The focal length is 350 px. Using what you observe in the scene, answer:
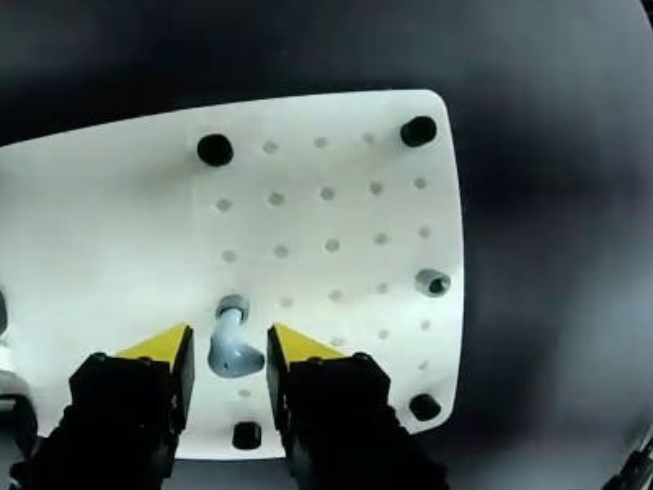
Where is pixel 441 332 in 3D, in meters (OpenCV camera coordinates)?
(0.054, 0.040, 0.149)

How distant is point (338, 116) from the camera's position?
0.430 ft

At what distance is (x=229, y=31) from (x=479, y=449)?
0.866 ft

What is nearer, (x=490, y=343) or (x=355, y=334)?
(x=355, y=334)

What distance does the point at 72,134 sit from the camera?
111mm

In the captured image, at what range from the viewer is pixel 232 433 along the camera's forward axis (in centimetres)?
13.7

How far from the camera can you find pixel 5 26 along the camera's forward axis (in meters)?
0.10

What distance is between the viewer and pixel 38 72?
109 millimetres

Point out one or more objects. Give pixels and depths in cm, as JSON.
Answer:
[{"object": "small pale earbud", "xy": [232, 343], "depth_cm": 9.5}]

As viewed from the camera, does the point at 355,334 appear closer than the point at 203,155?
No

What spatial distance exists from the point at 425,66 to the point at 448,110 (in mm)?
23

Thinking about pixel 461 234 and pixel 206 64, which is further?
pixel 461 234

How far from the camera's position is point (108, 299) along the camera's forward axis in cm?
12.1

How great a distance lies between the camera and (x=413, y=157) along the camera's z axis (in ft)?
0.45

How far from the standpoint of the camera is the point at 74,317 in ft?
0.39

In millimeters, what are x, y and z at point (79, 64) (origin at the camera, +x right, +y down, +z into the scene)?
(-111, -83, 113)

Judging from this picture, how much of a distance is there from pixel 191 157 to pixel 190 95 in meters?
0.03

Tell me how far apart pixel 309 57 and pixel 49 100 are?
12.4 centimetres
